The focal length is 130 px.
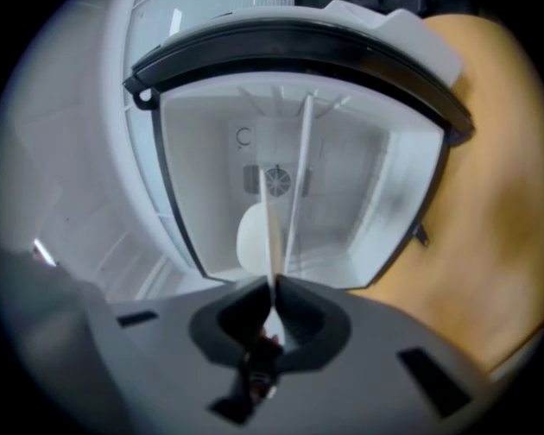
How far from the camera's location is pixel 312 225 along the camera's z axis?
0.423 metres

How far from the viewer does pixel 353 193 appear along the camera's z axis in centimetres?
34.3

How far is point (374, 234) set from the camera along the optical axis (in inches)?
10.25

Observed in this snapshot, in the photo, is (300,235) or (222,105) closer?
(222,105)

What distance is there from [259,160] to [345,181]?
0.246 metres

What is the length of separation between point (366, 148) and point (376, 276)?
323mm

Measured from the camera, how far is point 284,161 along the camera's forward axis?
323 millimetres

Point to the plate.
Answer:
(272,233)

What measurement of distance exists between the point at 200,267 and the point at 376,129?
503 mm

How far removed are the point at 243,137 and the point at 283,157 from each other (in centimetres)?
11.8

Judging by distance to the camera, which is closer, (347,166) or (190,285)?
(347,166)

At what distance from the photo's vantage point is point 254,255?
139 millimetres

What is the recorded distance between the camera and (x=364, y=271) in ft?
0.913

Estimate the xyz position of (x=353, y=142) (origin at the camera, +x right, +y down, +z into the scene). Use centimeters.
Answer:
(20.5, -18.7, 26.7)

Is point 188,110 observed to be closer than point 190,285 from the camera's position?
Yes

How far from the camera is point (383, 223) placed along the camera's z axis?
23.2 cm

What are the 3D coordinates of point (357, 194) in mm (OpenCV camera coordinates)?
(249, -65, 334)

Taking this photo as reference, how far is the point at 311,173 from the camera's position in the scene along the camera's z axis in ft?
1.085
